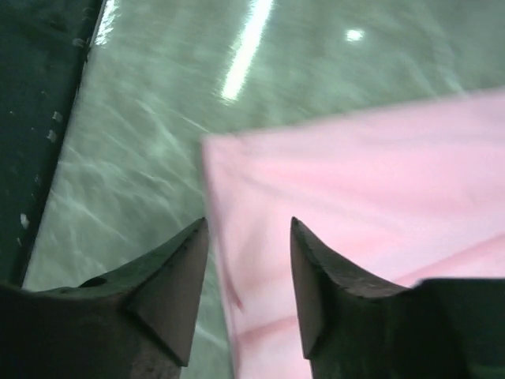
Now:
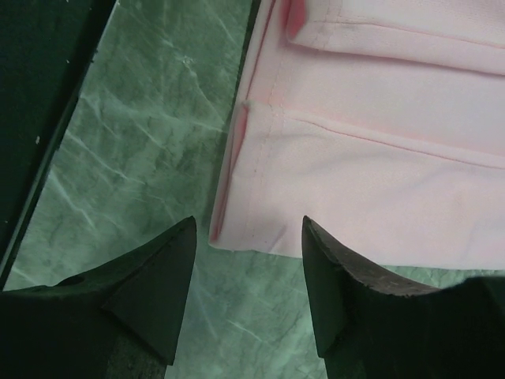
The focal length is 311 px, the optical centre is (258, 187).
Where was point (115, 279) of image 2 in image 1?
on the gripper
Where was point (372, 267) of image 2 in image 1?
on the gripper
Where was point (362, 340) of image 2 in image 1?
on the gripper
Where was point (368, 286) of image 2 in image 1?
on the gripper
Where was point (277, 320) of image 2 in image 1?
out of view
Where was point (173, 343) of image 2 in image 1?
on the gripper
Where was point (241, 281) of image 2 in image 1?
out of view
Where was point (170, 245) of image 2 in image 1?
on the gripper
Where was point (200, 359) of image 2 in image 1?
out of view
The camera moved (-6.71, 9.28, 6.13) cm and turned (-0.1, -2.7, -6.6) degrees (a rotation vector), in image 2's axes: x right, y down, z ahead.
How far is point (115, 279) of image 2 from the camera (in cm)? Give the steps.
Match in image 1: it moves with the camera, so can't triangulate
Estimated depth: about 7.7 cm
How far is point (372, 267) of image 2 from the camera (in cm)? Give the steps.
Match in image 1: it moves with the camera, so can't triangulate
Estimated depth: about 8.7 cm
